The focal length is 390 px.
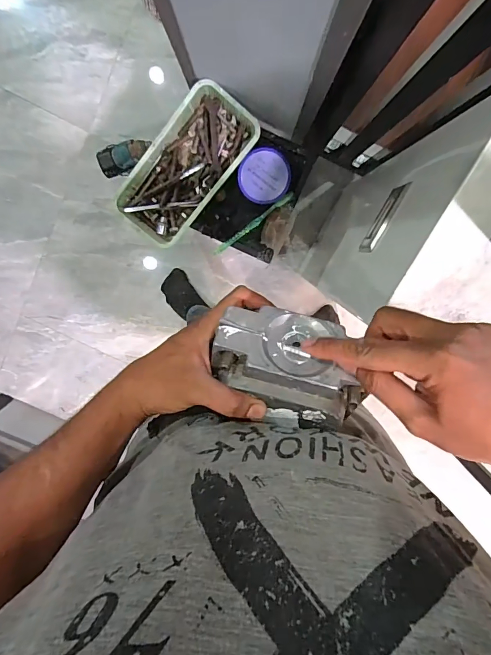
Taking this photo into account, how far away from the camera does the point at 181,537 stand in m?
0.204

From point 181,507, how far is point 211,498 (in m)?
0.018

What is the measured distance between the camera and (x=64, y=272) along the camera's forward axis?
1201mm

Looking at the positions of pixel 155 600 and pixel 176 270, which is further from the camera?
pixel 176 270

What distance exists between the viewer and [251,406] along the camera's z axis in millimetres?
298

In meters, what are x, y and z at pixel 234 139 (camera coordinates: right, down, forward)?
(-0.020, -0.341, 0.711)

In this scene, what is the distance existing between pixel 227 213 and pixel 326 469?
61.1 cm

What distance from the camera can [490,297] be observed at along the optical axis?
1.344 feet

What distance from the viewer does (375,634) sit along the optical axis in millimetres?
162

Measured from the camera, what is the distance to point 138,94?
1.106 m

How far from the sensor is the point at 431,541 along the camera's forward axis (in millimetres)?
214

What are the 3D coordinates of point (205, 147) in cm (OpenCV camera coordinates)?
(-7.2, -32.6, 71.0)

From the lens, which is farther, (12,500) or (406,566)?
(12,500)

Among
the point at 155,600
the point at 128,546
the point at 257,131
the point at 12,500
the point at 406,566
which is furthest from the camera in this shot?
the point at 257,131

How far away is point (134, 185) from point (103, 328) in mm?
629

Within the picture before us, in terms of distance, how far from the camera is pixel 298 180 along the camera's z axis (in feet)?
2.473

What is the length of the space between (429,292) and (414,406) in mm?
202

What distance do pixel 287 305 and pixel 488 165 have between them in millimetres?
868

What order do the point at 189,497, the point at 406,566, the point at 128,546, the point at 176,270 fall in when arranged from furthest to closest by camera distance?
the point at 176,270, the point at 189,497, the point at 128,546, the point at 406,566

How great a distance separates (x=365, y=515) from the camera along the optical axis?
22.1cm

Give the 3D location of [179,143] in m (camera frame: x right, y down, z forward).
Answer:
(-0.120, -0.335, 0.716)

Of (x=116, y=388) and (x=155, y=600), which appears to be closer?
(x=155, y=600)

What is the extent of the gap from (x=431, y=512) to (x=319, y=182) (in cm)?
107.7
